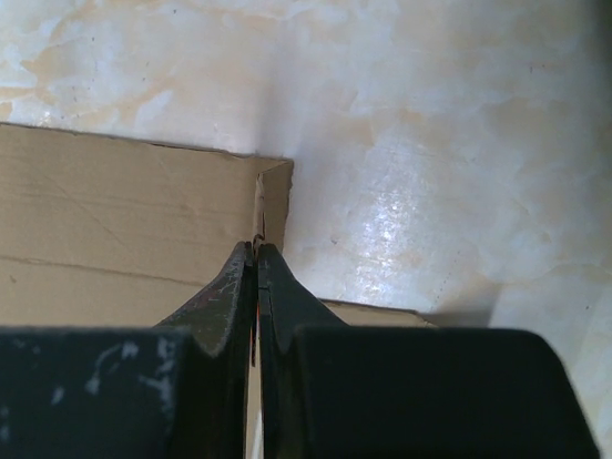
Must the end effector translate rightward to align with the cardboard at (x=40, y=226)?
no
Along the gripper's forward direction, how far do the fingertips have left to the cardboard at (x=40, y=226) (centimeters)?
Around 3.1 centimeters forward.
